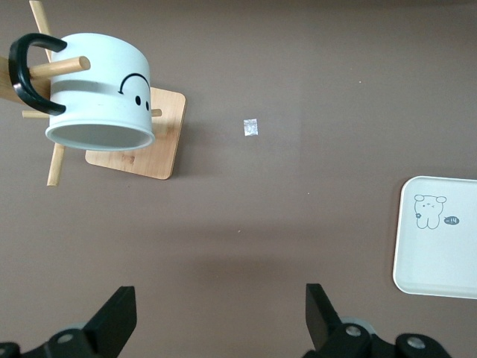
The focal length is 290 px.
Which has fewer pixel columns between it and the image's right edge: the cup @ (98,106) or the small pale scrap @ (250,127)?
Answer: the small pale scrap
Does the small pale scrap @ (250,127) fall short of being as close to the camera as the cup @ (98,106)?
Answer: yes
Starting above the cup @ (98,106), does the gripper need to move right in the image to reach the small pale scrap @ (250,127)?
Answer: yes
